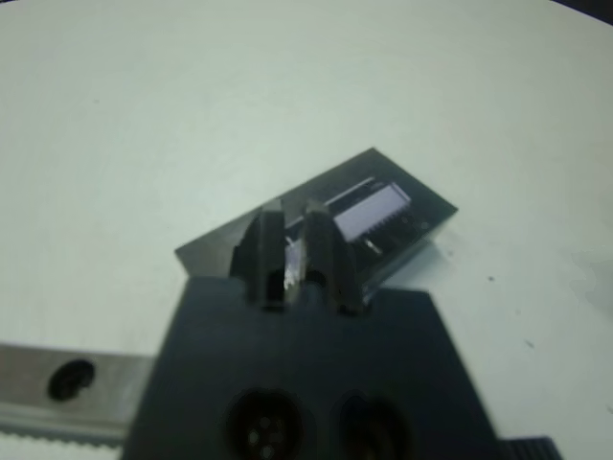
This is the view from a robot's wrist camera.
> Between the glossy bluish-grey strip at pixel <375, 206> and the surface at <248, 39>, what's closest to the camera?
The glossy bluish-grey strip at pixel <375, 206>
> Say the depth of the surface at <608, 196>. Use cm.
Roughly 16.2 cm
> How far away does the surface at <564, 425> sit from the point where this was shot? Use cm.
Roughly 9.4 cm
